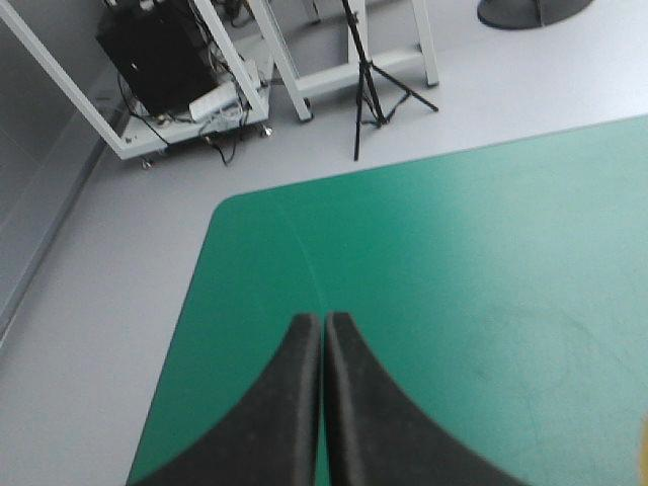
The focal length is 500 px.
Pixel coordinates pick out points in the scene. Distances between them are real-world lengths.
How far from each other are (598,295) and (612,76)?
1.67 m

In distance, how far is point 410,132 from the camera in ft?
6.43

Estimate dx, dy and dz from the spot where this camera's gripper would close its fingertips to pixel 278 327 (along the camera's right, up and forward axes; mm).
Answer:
(-44, -82, 396)

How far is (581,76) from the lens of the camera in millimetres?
1839

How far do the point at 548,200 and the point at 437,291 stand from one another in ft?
0.49

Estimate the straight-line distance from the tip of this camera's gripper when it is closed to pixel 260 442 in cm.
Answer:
5.4

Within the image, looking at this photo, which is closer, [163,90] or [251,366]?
[251,366]

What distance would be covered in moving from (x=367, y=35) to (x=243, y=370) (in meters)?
2.20

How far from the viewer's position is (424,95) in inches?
82.09

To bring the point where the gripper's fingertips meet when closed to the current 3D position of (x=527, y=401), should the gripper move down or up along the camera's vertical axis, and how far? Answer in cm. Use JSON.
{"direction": "down", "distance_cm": 11.0}

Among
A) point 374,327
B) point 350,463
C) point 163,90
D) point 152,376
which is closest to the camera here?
point 350,463

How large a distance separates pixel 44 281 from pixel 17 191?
44.0 centimetres

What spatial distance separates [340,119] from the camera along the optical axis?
7.420 feet

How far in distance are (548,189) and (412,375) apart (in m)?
0.24

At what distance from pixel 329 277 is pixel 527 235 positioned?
0.664 ft

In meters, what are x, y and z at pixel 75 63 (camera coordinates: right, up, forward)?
(-1.287, 0.816, 2.663)

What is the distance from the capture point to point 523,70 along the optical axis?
1.97m

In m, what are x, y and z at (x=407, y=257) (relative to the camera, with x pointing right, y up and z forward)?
(0.091, -0.041, 0.521)

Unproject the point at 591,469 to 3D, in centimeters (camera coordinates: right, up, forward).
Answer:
(18.7, -17.3, 34.7)

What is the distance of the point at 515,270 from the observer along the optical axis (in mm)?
469

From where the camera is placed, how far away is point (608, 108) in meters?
1.69

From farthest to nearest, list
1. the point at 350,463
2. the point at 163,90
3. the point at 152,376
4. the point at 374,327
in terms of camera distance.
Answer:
the point at 163,90 > the point at 152,376 > the point at 374,327 > the point at 350,463

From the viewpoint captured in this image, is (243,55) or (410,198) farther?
(243,55)

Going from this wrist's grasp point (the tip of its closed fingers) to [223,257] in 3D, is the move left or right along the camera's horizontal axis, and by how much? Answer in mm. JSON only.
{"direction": "left", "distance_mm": 120}

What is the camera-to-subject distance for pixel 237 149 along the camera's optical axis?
2402mm

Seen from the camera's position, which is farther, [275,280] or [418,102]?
[418,102]

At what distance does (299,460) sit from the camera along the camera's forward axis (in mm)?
63
